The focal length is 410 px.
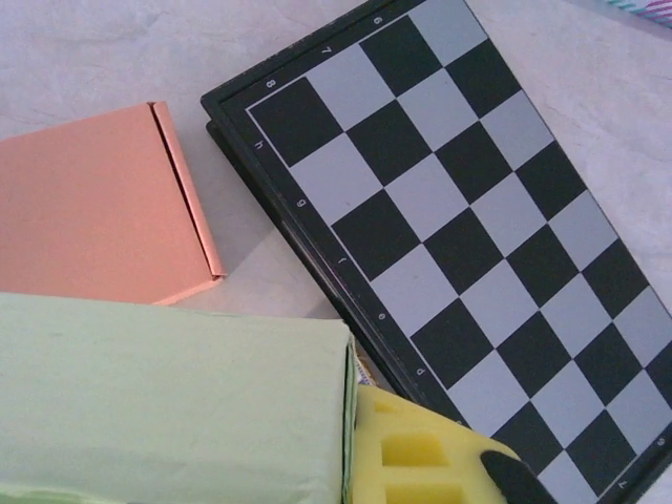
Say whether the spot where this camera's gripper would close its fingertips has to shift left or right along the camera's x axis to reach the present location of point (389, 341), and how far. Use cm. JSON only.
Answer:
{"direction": "right", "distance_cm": 3.2}

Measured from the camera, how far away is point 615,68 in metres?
0.337

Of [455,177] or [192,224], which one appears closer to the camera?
[192,224]

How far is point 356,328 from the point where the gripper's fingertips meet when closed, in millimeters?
150

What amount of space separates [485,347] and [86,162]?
0.804ft

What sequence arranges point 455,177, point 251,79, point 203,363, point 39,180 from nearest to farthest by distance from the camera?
point 203,363, point 39,180, point 251,79, point 455,177

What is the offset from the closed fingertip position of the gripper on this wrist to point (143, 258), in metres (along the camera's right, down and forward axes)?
(-0.098, -0.032, 0.119)

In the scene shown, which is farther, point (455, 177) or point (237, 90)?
point (455, 177)

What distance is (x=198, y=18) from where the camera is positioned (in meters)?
0.268

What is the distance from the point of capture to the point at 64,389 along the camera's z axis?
6.2 cm

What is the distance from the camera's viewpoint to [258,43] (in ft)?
0.903

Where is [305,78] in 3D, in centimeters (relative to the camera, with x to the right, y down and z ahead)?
(-1.5, -10.1, 23.7)

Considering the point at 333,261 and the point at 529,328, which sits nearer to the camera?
the point at 333,261

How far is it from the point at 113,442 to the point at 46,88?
26.8 centimetres

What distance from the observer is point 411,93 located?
25.0cm

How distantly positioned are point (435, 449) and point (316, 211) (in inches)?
6.97

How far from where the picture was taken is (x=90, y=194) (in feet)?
0.684

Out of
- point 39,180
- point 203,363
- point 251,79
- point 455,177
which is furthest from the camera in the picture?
point 455,177

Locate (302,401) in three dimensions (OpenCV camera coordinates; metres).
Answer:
(-0.004, 0.023, 0.063)

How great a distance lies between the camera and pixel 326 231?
0.233 metres

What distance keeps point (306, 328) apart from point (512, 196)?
226mm

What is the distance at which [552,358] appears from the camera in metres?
0.258

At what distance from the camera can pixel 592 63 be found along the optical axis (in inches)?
13.11

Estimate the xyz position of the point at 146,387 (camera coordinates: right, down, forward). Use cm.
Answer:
(-2.8, 2.1, 6.3)

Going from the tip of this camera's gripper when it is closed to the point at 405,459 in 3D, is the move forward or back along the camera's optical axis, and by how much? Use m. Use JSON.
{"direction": "back", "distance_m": 0.020}
